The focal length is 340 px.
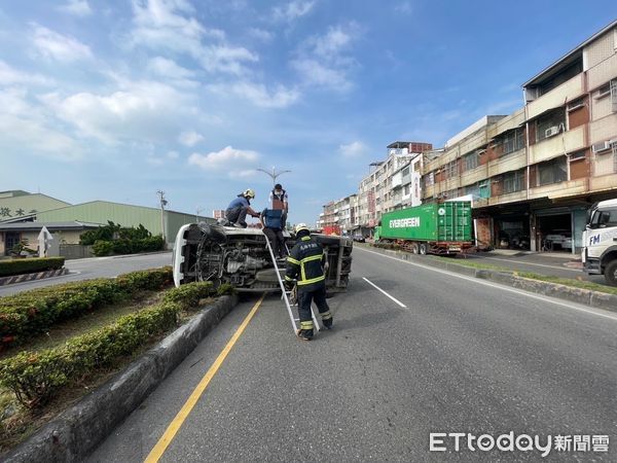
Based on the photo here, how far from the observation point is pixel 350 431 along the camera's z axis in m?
2.86

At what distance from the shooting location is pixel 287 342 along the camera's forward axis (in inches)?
205

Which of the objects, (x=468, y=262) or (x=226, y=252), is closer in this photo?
(x=226, y=252)

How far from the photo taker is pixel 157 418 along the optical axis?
314cm

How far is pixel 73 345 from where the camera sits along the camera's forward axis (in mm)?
3262

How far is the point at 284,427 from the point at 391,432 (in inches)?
35.1

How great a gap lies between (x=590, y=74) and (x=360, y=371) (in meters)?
25.1

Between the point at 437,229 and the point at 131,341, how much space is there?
836 inches

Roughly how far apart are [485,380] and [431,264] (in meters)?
14.6

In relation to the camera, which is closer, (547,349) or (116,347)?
(116,347)

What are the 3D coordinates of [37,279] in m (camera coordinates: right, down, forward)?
(-13.85, 2.44, 17.61)

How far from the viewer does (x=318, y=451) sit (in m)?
2.61

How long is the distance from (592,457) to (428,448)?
3.83ft

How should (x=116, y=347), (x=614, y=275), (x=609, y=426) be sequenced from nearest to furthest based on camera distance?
(x=609, y=426) → (x=116, y=347) → (x=614, y=275)

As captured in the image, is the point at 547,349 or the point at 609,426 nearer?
the point at 609,426

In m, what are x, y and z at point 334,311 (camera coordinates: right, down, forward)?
(0.55, 1.67, 7.20)

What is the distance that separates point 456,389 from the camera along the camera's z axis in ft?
11.7

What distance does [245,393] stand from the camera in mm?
3568

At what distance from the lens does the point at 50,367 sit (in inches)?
114

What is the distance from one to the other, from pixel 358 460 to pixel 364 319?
4024mm

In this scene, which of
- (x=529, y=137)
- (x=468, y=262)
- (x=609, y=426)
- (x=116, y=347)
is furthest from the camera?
(x=529, y=137)

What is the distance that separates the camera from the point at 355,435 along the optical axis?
9.21 feet

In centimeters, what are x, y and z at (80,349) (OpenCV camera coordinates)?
(-211, 109, 319)
